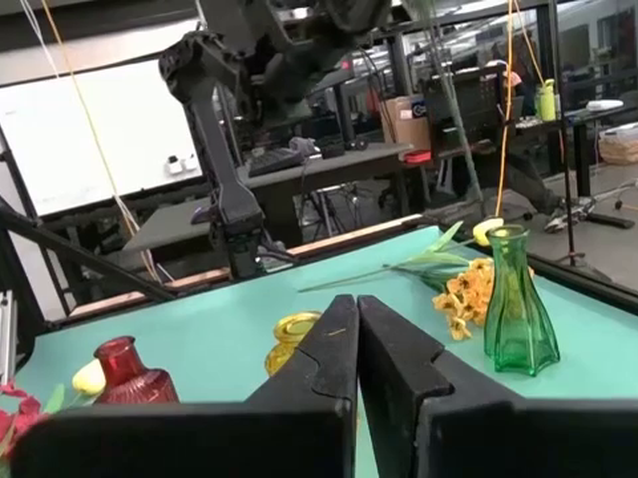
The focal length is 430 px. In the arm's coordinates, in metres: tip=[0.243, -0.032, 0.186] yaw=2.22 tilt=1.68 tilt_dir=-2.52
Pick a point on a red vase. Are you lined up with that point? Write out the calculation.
Red vase: pixel (137, 384)
Where the gripper would land, going straight down: below the image
Gap right in the image: about -0.181 m
Gap up in the image: about 0.195 m
Image right, in the arm's axes = (cos(yaw), sin(yaw)) = (cos(2.22), sin(2.22)) = (-0.605, 0.797)
Image up, in the arm's axes = (-sin(yaw), cos(yaw)) = (-0.797, -0.605)
Move = gap right * image right + gap up * image up = -0.181 * (-0.605, 0.797) + 0.195 * (-0.797, -0.605) = (-0.046, -0.262) m
Goal = tip + move = (0.243, -0.032) + (-0.046, -0.262) = (0.197, -0.294) m
Distance to move = sqrt((-0.046)^2 + (-0.262)^2) = 0.266 m
Lined up (within 0.02 m)? 0.266 >= 0.02, so no
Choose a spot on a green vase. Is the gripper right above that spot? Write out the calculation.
Green vase: pixel (521, 347)
Where the gripper would land, going straight down: below the image
Gap right in the image: about 0.133 m
Gap up in the image: about 0.245 m
Image right, in the arm's axes = (cos(yaw), sin(yaw)) = (cos(2.22), sin(2.22)) = (-0.605, 0.797)
Image up, in the arm's axes = (-sin(yaw), cos(yaw)) = (-0.797, -0.605)
Move = gap right * image right + gap up * image up = 0.133 * (-0.605, 0.797) + 0.245 * (-0.797, -0.605) = (-0.276, -0.042) m
Goal = tip + move = (0.243, -0.032) + (-0.276, -0.042) = (-0.033, -0.074) m
Distance to move = sqrt((-0.276)^2 + (-0.042)^2) = 0.279 m
Lined up (within 0.02 m)? 0.279 >= 0.02, so no
